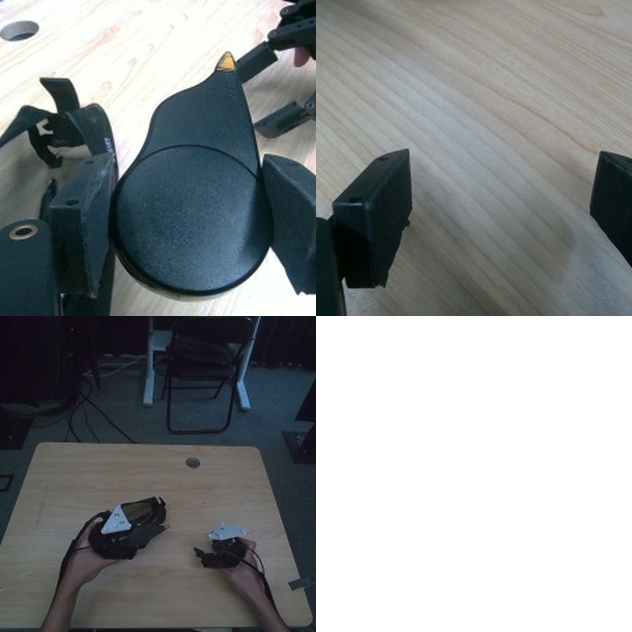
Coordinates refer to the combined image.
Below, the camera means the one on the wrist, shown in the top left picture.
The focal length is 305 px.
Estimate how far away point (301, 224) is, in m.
0.08
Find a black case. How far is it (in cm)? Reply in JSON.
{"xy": [192, 203], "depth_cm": 9.1}
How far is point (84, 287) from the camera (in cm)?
7.5
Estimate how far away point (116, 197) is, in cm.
9.4
